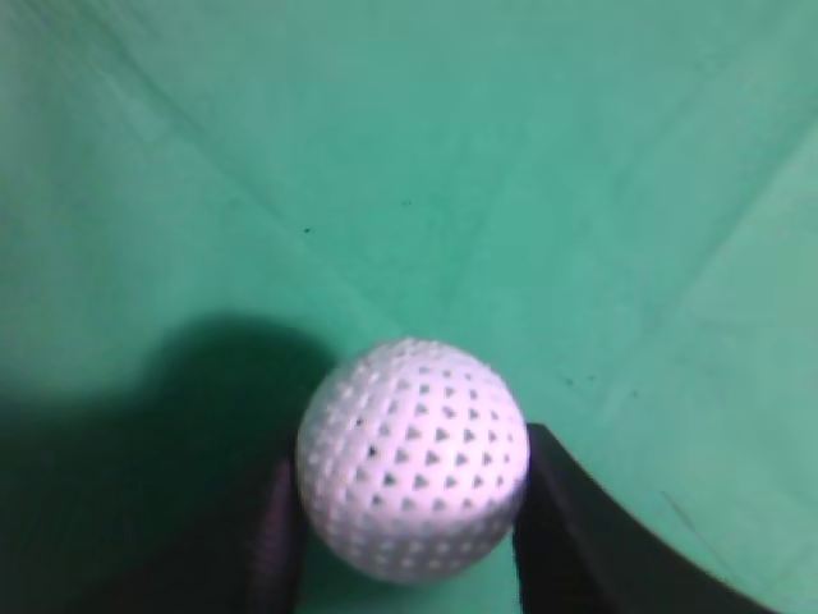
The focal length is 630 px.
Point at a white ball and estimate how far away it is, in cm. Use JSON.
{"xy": [413, 454], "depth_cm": 9.5}
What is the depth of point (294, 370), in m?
0.174
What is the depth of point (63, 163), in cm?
18.1
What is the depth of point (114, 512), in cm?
17.4
